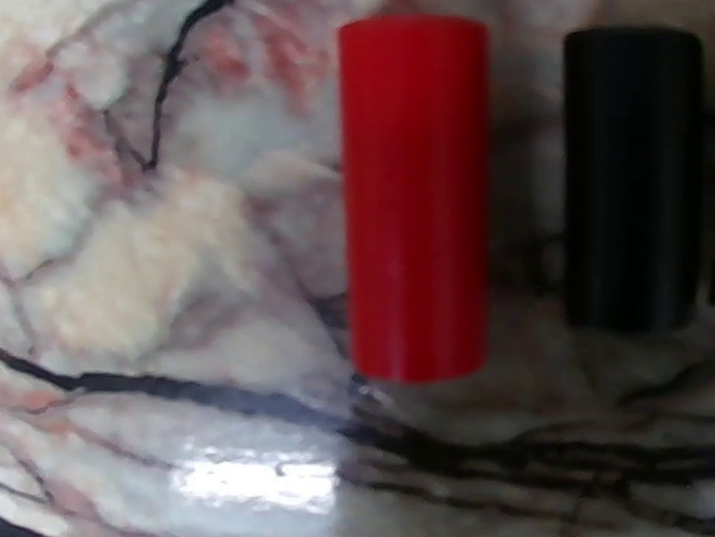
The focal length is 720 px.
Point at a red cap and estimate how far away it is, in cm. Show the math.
Position in the image: (414, 76)
Endpoints: (413, 16), (413, 381)
Size in pixels = 381 - 16 = 365 px
Physical size ≈ 3.8 cm
Depth = focal length * physical size / size in pixels = 720 * 3.8 / 365 = 7.5 cm
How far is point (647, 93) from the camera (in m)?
0.068
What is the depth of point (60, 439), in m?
0.104
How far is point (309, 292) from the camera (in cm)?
9.1
